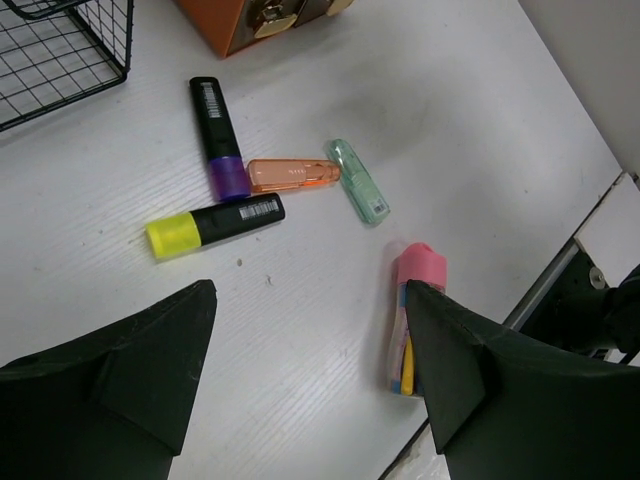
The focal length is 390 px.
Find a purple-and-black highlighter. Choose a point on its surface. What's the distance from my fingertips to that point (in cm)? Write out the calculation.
Where the fingertips would meet: pixel (307, 288), depth ~ 14.9 cm
Purple-and-black highlighter: pixel (212, 114), depth ~ 30.7 cm
Forward = object depth - fingertip depth = 30.7 - 14.9 = 15.8 cm
Right of the fingertips ~ -8.1 cm
Down from the fingertips ~ -12.0 cm
Straight-line distance = sqrt(forward**2 + right**2 + down**2) = sqrt(15.8**2 + (-8.1)**2 + (-12.0)**2) = 21.4 cm
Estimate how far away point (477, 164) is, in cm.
44.7
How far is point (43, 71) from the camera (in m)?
0.274
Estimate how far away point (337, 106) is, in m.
0.379
